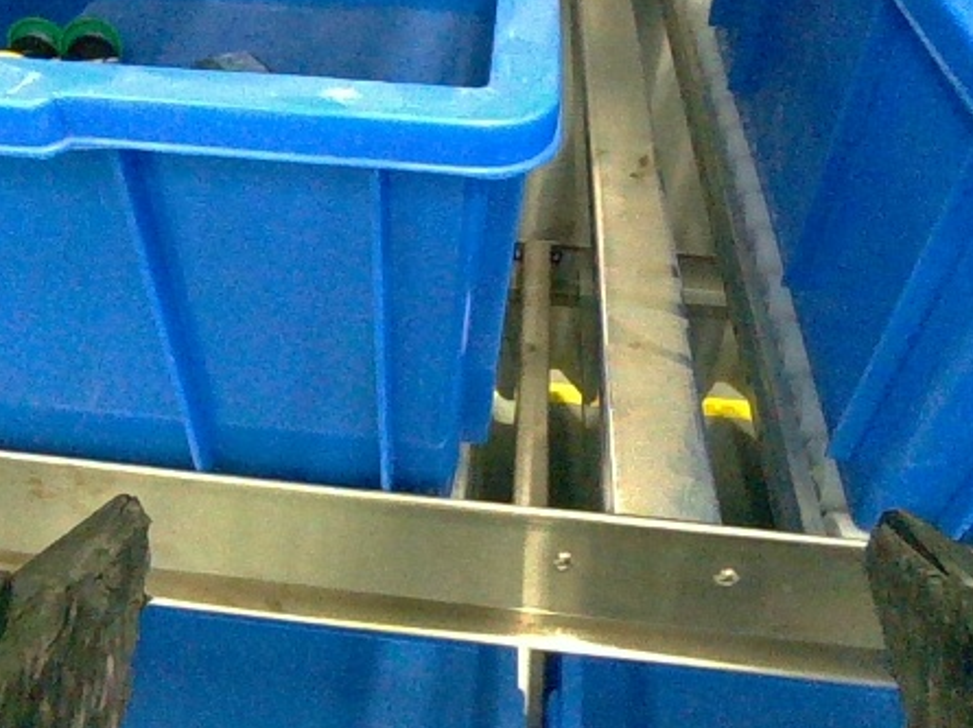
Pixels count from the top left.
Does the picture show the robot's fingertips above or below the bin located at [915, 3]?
below
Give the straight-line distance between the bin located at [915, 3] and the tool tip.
approx. 24.7 cm
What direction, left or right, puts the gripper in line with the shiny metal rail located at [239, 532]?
left
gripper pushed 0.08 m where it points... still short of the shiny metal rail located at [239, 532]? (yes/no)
yes
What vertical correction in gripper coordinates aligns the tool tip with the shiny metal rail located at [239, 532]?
down 12.4 cm
